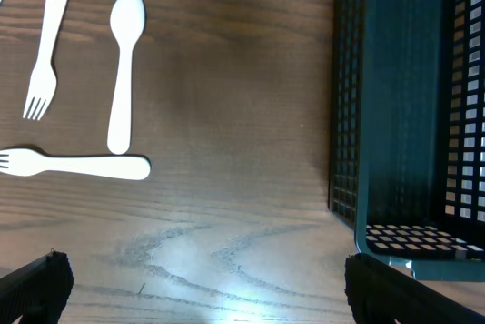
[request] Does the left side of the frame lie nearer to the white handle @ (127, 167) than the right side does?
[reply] yes
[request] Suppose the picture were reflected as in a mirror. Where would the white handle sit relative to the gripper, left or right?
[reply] right
